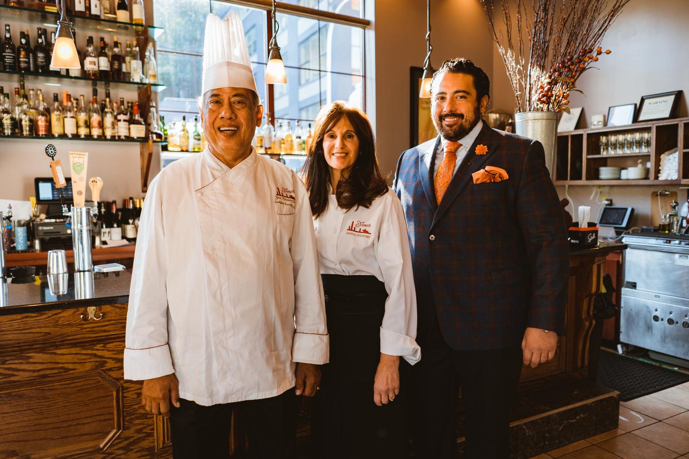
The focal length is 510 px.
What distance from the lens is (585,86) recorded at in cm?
502

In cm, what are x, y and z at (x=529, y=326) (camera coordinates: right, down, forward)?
(61, 32, 167)

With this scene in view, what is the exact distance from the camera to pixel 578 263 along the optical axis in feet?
9.00

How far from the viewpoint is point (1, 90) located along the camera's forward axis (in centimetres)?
346

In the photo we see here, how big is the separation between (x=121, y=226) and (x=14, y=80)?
49.0 inches

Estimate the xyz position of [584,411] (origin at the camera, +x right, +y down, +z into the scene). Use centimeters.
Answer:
(123, 93, 260)

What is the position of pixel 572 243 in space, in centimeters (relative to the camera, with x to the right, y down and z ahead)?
(122, 8, 272)

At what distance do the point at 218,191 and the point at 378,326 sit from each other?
25.5 inches

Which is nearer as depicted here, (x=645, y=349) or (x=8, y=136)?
(x=8, y=136)

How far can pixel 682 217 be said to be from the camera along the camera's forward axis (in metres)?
4.21

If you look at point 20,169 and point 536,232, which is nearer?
point 536,232

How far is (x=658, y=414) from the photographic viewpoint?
296 cm

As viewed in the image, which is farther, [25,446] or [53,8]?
[53,8]

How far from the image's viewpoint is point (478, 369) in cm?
169

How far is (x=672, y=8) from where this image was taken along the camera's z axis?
434cm

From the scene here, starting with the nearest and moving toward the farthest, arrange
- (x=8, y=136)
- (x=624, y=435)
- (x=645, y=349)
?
(x=624, y=435) < (x=8, y=136) < (x=645, y=349)

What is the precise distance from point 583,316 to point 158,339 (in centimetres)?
237

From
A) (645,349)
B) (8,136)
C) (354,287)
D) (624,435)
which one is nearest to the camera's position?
(354,287)

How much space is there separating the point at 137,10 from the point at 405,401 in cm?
349

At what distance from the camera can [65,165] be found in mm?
3852

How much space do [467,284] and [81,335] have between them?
1.33 meters

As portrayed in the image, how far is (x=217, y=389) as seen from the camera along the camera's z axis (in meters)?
1.32

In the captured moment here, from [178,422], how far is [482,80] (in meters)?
1.43
